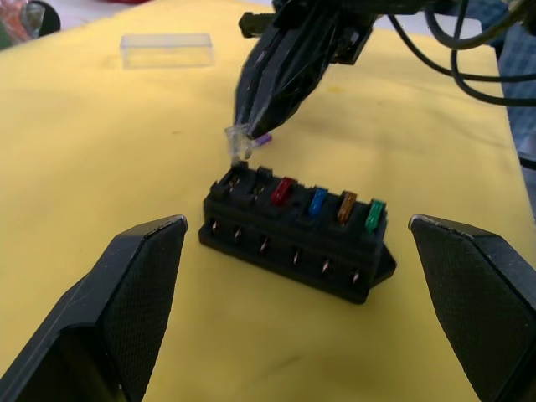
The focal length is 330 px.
The true width of the black fuse box is forty-nine millimetres.
The z-distance from the camera to the black fuse box is one hundred sixty-nine millimetres.
Measured end to end, the black fuse box is approximately one hundred six millimetres.
